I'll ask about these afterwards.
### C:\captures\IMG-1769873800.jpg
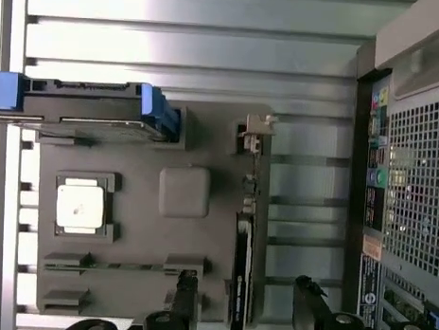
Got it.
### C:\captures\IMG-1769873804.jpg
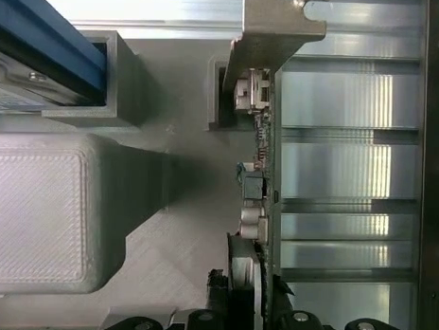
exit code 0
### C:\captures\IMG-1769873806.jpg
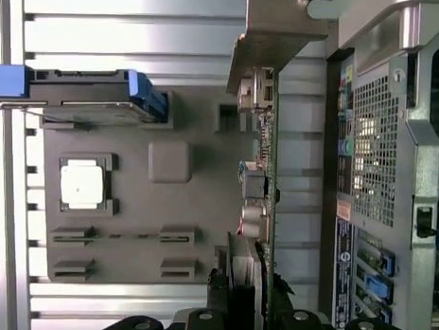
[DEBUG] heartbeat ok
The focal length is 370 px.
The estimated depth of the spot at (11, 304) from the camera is 0.409 m.
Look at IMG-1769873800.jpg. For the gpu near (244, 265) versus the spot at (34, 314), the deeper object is the spot at (34, 314).
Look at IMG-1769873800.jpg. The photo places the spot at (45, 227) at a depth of 0.355 m.
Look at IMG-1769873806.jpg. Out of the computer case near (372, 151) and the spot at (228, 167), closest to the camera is the computer case near (372, 151).
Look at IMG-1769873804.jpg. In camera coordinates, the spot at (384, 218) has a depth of 0.211 m.
